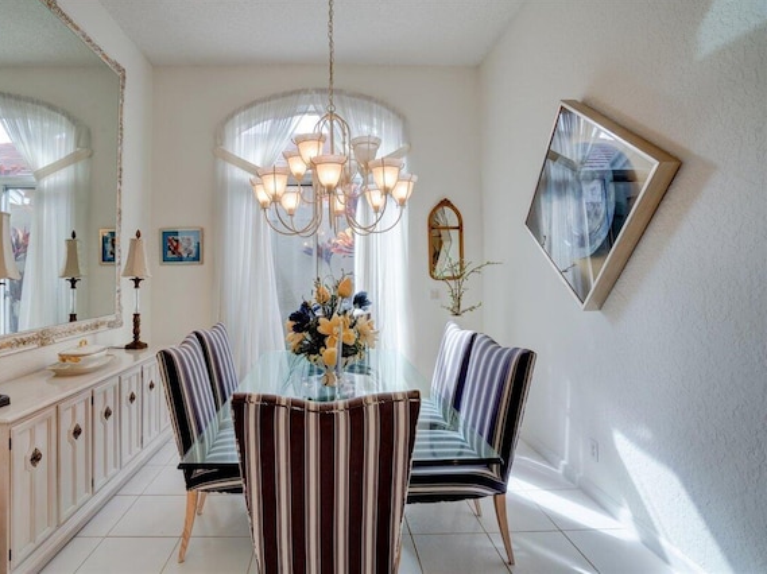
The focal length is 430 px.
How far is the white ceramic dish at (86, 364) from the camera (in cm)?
231.6
